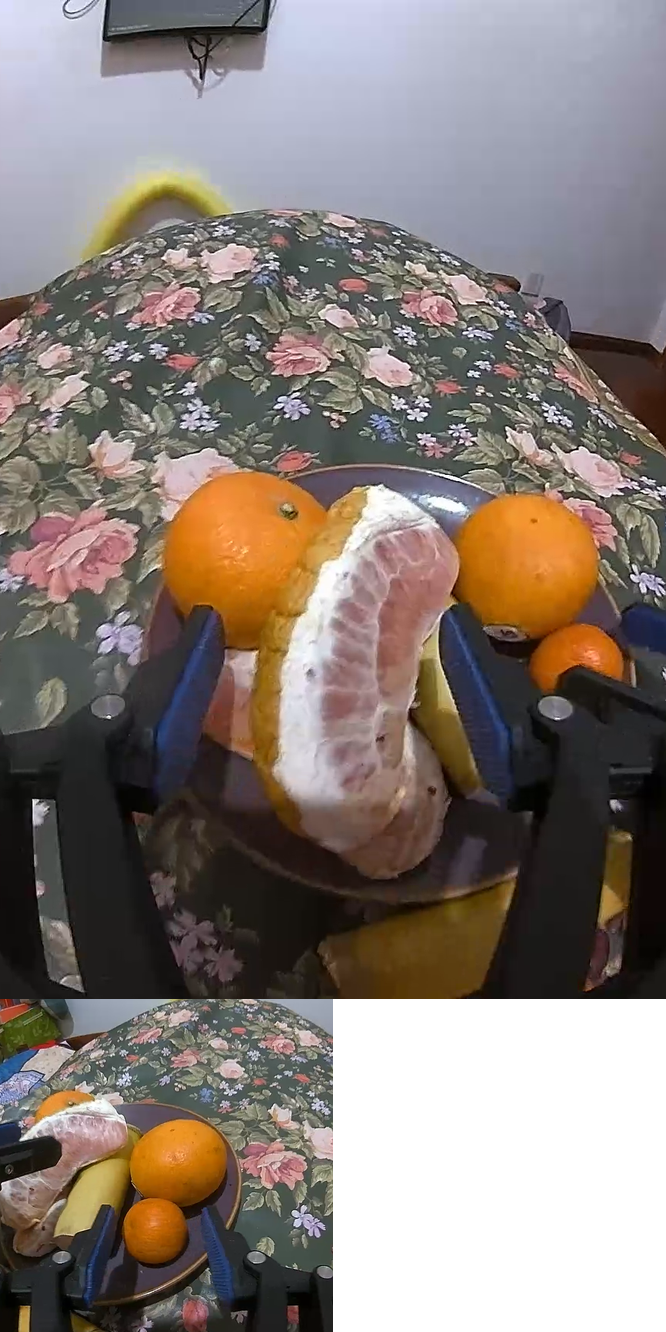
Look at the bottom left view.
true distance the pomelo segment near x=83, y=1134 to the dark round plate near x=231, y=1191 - 104 millimeters
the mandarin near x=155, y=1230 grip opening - 35 millimeters
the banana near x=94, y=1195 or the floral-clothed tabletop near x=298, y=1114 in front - the banana
